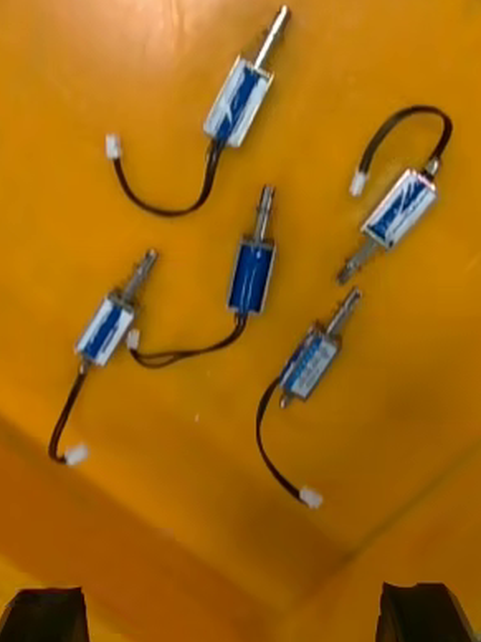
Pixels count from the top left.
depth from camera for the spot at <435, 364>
About 287 mm
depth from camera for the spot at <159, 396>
About 294 mm
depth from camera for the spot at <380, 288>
About 275 mm
